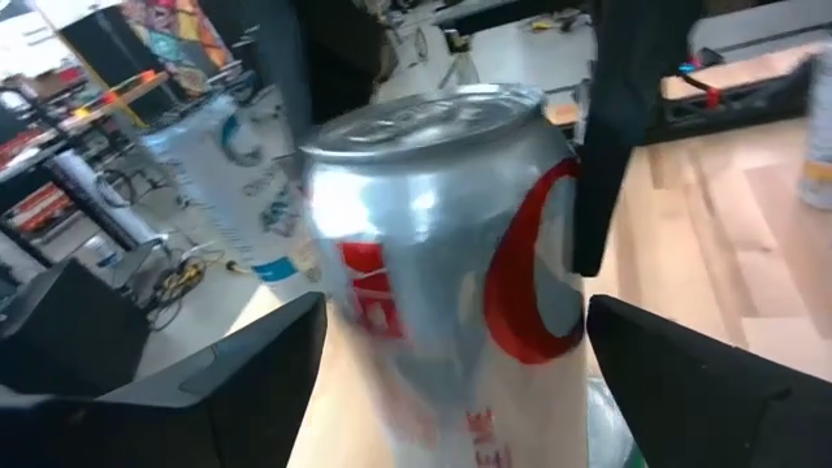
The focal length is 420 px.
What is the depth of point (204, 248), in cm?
290.8
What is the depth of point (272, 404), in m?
0.077
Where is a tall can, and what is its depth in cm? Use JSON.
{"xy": [443, 169], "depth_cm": 7.3}
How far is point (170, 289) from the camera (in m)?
2.617
